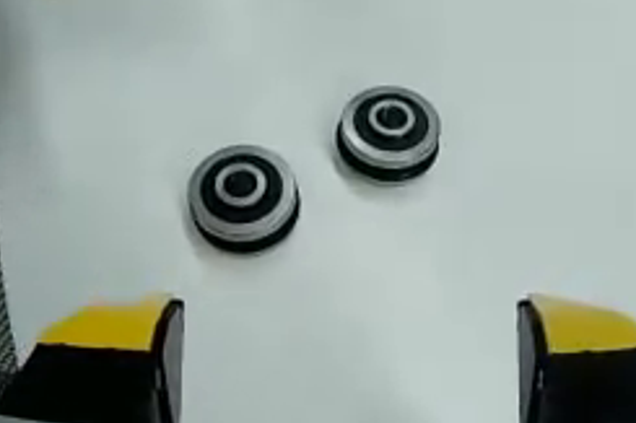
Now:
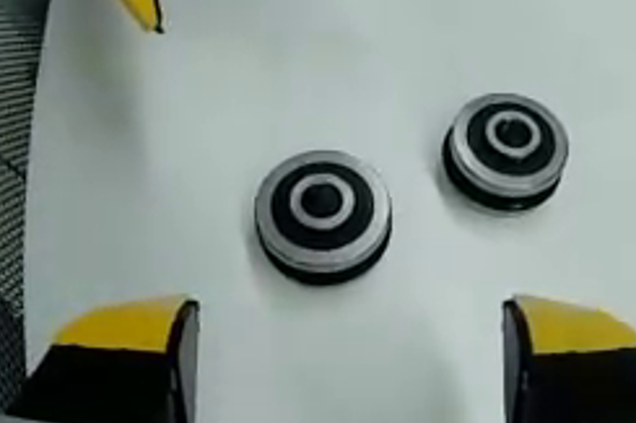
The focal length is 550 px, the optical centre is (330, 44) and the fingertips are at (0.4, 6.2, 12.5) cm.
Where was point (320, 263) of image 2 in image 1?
[244, 233]
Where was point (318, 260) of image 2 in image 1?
[243, 231]
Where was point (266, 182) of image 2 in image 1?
[195, 174]
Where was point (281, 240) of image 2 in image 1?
[211, 217]
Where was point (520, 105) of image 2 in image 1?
[397, 94]
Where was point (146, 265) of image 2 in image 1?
[100, 247]
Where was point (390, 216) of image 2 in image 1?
[297, 192]
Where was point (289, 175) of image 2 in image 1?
[213, 166]
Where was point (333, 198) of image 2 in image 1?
[249, 181]
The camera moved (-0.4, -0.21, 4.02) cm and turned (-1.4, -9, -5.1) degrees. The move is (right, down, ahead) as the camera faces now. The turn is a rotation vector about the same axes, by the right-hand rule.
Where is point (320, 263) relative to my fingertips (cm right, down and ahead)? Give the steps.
Match in image 1: (244, 233)
Lens distortion: small
Corrected for the turn = (244, 233) rotated by (1.4, 9, 5.1) degrees = (316, 211)
Parallax in y = 211 - 263 = -52 px
Pixels from centre = 211 - 44 = 167 px
Depth = (focal length × move down - pixels from centre × move ahead) / parallax = (550 × (-0.21) - 167 × 4.02) / (-52) = (-115.5 - 671.34) / (-52) = -786.84 / (-52) = 15.1 cm
Right of the camera ≈ -0.3 cm
Down from the camera ≈ 6.4 cm
From the fingertips = (right, down, depth) - fingertips = (-0.3, 6.4, 15.1) - (0.4, 6.2, 12.5) = (-0.7, 0.2, 2.6) cm
Between the fingers? no
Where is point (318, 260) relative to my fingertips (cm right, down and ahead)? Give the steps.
Match in image 1: (243, 231)
Lens distortion: small
Corrected for the turn = (243, 231) rotated by (1.4, 9, 5.1) degrees = (315, 209)
Parallax in y = 209 - 260 = -51 px
Pixels from centre = 209 - 44 = 165 px
Depth = (focal length × move down - pixels from centre × move ahead) / parallax = (550 × (-0.21) - 165 × 4.02) / (-51) = (-115.5 - 663.3) / (-51) = -778.8 / (-51) = 15.3 cm
Right of the camera ≈ -0.3 cm
Down from the camera ≈ 6.3 cm
From the fingertips = (right, down, depth) - fingertips = (-0.3, 6.3, 15.3) - (0.4, 6.2, 12.5) = (-0.7, 0.1, 2.8) cm
Between the fingers? no
